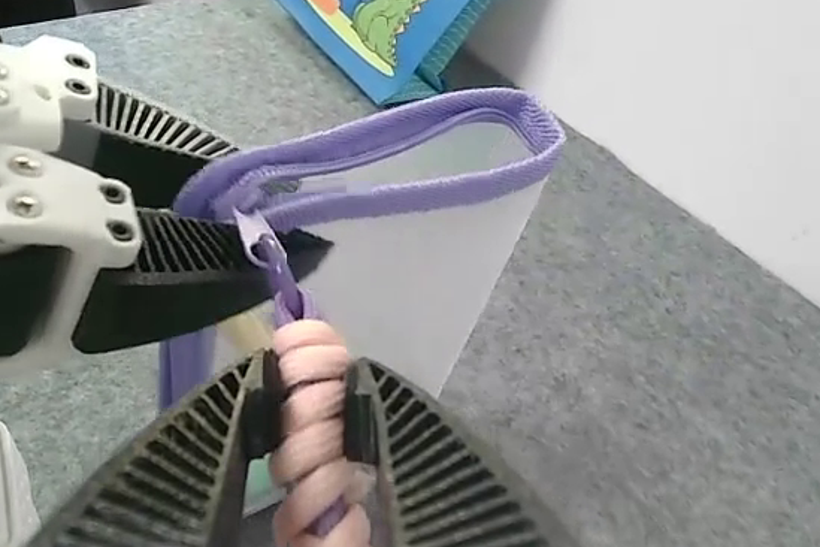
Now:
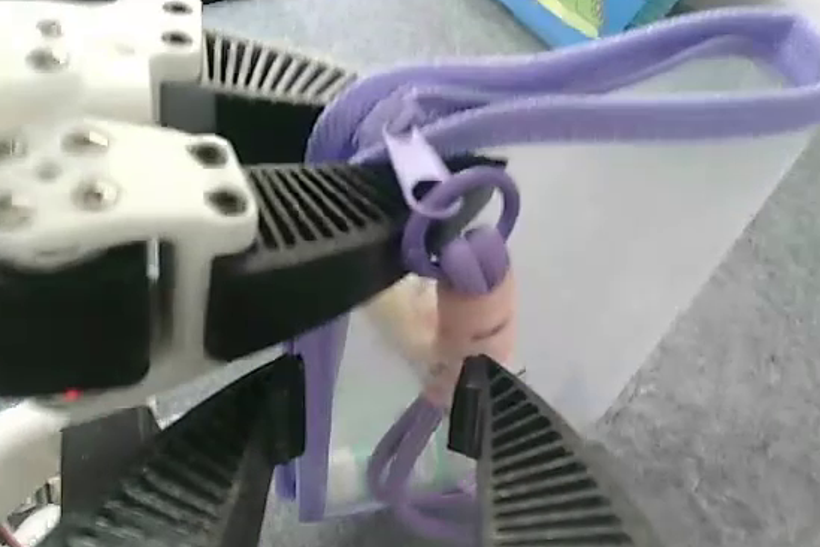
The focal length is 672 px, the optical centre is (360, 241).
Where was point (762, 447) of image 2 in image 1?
[507, 421]
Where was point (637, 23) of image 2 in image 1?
[425, 66]
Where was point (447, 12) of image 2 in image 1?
[263, 45]
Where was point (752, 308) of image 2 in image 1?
[505, 309]
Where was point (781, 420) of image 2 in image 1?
[522, 398]
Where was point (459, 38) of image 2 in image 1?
[273, 69]
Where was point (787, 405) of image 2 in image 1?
[527, 386]
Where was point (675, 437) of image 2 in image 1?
hidden
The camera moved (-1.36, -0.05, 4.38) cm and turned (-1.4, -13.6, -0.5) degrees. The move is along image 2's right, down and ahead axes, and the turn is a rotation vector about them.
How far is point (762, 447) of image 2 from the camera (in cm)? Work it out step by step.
Same point in image 1: (507, 421)
Lens distortion: small
With the camera's turn undone = (507, 421) rotated by (1.4, 13.6, 0.5) degrees = (684, 420)
Parallax in x = 684 - 762 = -78 px
Pixels from centre = 684 - 360 = 324 px
Depth = (focal length * move right - pixels from centre * move ahead) / parallax = (672 * (-1.36) - 324 * 4.38) / (-78) = (-913.92 - 1419.12) / (-78) = -2333.04 / (-78) = 29.9 cm
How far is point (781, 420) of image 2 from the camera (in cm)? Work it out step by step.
Same point in image 1: (522, 398)
Lens distortion: small
With the camera's turn undone = (522, 398) rotated by (1.4, 13.6, 0.5) degrees = (702, 397)
Parallax in x = 702 - 781 = -79 px
Pixels from centre = 702 - 360 = 342 px
Depth = (focal length * move right - pixels from centre * move ahead) / parallax = (672 * (-1.36) - 342 * 4.38) / (-79) = (-913.92 - 1497.96) / (-79) = -2411.88 / (-79) = 30.5 cm
